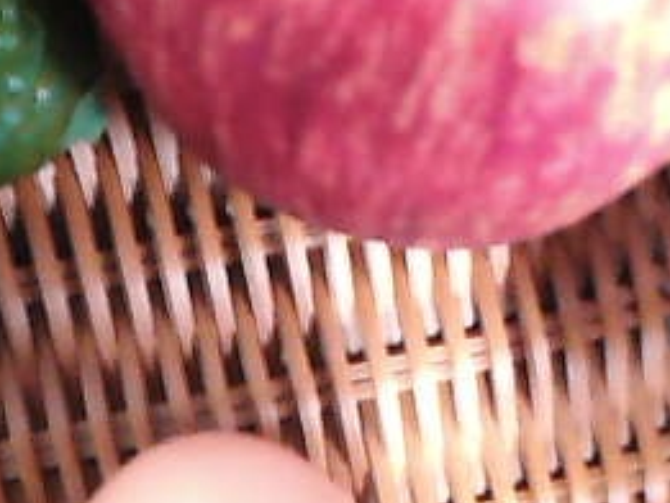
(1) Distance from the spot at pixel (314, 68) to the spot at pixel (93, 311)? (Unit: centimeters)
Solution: 7.2 cm
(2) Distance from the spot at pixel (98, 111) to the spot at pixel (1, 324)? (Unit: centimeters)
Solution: 4.0 cm
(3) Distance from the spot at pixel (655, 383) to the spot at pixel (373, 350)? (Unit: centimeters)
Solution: 3.8 cm
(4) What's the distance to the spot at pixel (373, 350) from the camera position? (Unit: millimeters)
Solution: 153 mm
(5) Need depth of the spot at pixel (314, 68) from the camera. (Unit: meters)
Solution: 0.087 m
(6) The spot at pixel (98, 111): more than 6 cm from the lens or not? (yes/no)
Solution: yes
